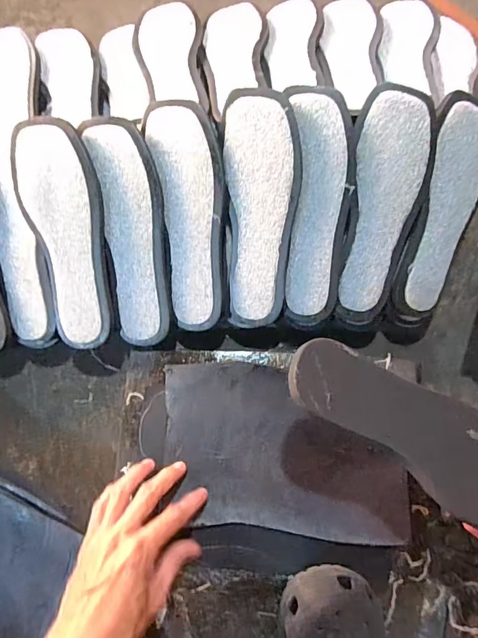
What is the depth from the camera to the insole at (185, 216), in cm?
47.5
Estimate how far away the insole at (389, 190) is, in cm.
47.8
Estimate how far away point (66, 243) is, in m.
0.457
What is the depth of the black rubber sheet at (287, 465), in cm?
46.3
